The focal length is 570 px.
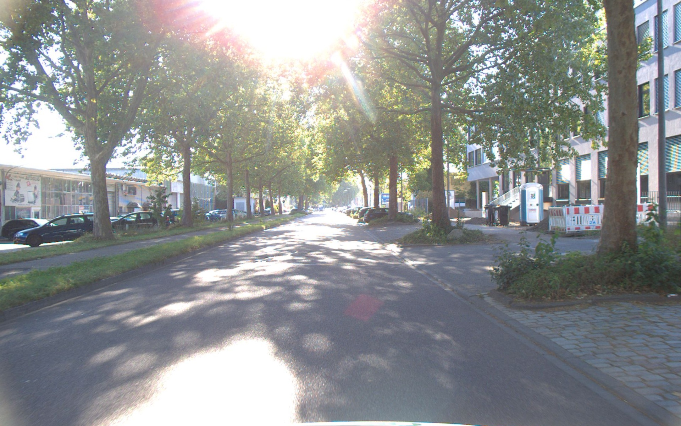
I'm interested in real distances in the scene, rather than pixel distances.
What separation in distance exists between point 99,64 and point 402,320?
16.9 meters

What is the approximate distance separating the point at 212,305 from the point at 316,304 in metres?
1.69

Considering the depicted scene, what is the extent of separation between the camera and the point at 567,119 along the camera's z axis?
23142mm

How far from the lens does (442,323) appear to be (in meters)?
7.83

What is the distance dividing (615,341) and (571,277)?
9.07 ft

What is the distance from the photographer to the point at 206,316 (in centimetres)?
822

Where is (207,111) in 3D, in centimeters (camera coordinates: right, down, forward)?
(-747, -505, 3089)

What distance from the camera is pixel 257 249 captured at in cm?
2236

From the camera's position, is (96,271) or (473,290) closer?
(473,290)

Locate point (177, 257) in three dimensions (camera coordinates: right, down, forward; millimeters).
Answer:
(-5582, 1521, 18977)

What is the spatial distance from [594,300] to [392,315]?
119 inches

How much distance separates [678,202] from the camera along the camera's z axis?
98.8 ft

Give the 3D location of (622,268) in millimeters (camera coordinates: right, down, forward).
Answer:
(4349, 879, 9015)

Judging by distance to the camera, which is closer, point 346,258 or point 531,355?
point 531,355

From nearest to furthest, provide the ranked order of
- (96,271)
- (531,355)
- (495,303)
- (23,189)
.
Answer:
(531,355) < (495,303) < (96,271) < (23,189)

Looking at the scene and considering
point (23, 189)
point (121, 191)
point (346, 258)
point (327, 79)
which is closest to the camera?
point (346, 258)

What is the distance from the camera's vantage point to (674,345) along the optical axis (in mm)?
6111

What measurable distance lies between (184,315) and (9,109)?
21.8m

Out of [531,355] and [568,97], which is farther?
[568,97]

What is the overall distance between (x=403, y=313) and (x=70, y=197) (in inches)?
2094

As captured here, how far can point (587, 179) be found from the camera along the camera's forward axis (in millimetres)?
40785

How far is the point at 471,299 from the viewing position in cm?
1001

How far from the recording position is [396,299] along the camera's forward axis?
967 cm
